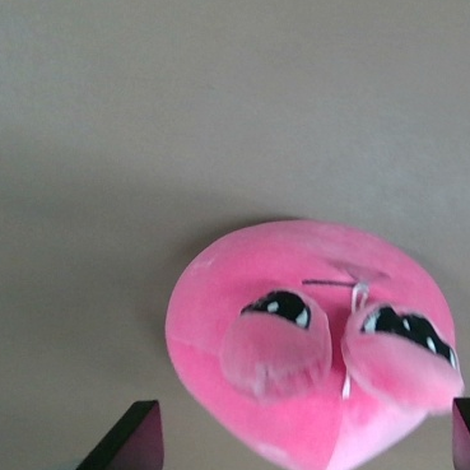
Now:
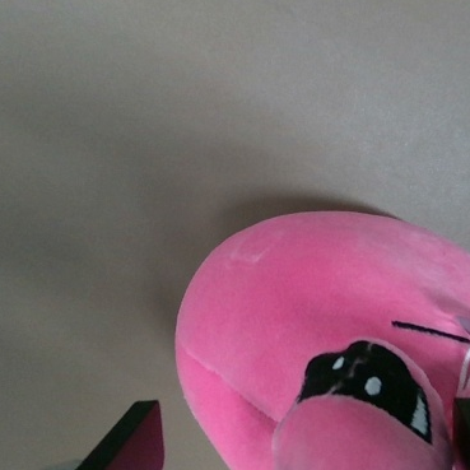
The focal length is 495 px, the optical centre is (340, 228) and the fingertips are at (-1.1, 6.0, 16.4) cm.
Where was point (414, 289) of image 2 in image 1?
[318, 259]
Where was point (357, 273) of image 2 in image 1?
[276, 255]
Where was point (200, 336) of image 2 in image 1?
[179, 323]
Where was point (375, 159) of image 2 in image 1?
[298, 182]
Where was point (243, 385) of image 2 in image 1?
[209, 344]
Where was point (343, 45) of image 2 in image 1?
[257, 104]
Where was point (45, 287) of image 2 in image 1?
[62, 330]
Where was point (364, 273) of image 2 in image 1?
[281, 254]
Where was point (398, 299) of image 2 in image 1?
[305, 267]
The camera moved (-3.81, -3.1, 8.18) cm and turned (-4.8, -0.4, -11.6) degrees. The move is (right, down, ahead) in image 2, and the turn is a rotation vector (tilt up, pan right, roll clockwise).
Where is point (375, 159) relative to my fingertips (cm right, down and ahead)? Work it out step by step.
Same point in image 1: (298, 182)
Lens distortion: small
Corrected for the turn = (298, 182) rotated by (4.8, 0.4, 11.6) degrees = (315, 133)
Parallax in x = 315 − 375 = -60 px
Pixels from centre = 315 − 340 = -25 px
Depth = (focal length × move right − pixels from centre × move ahead) / parallax = (495 × (-3.81) − (-25) × 8.18) / (-60) = (-1885.95 − (-204.5)) / (-60) = -1681.45 / (-60) = 28.0 cm
Right of the camera = (x − centre x) × depth / focal length = (375 − 340) × 28.0 / 495 = 2.0 cm
Down from the camera = (y − centre y) × depth / focal length = (159 − 228) × 28.0 / 495 = -3.9 cm
Offset = (right, down, depth) − fingertips = (2.0, -3.9, 28.0) − (-1.1, 6.0, 16.4) = (3.1, -9.9, 11.6) cm
Between the fingers? no
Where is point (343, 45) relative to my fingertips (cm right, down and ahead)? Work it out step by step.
Same point in image 1: (257, 104)
Lens distortion: small
Corrected for the turn = (257, 104) rotated by (4.8, 0.4, 11.6) degrees = (290, 45)
Parallax in x = 290 − 343 = -53 px
Pixels from centre = 290 − 340 = -50 px
Depth = (focal length × move right − pixels from centre × move ahead) / parallax = (495 × (-3.81) − (-50) × 8.18) / (-53) = (-1885.95 − (-409)) / (-53) = -1476.95 / (-53) = 27.9 cm
Right of the camera = (x − centre x) × depth / focal length = (343 − 340) × 27.9 / 495 = 0.2 cm
Down from the camera = (y − centre y) × depth / focal length = (45 − 228) × 27.9 / 495 = -10.3 cm
Offset = (right, down, depth) − fingertips = (0.2, -10.3, 27.9) − (-1.1, 6.0, 16.4) = (1.3, -16.3, 11.5) cm
Between the fingers? no
